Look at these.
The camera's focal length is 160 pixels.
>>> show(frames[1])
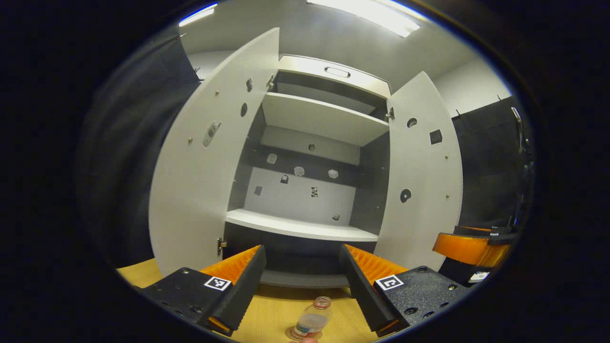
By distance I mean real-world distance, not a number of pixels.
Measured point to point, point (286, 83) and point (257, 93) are 265mm apart.
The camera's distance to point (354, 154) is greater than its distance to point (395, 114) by 282mm.
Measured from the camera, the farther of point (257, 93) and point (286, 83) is point (286, 83).
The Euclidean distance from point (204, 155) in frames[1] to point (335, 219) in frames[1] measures 631mm.
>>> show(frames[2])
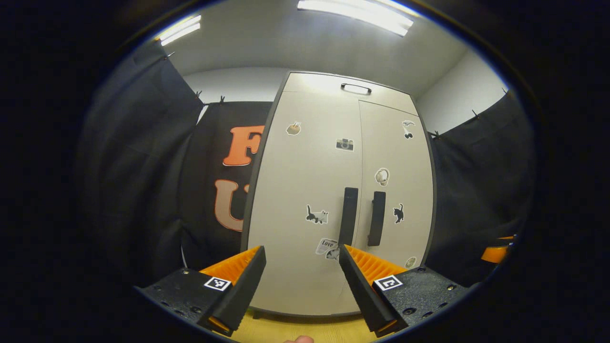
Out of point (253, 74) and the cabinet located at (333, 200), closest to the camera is the cabinet located at (333, 200).
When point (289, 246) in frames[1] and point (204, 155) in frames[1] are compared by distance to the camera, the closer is point (204, 155) in frames[1].
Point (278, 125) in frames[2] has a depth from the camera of 386mm.
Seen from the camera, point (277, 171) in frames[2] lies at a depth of 350mm.
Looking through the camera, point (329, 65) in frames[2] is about 1429mm away.
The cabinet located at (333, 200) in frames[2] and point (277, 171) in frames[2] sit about 150mm from each other.
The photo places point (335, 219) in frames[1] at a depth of 682mm.
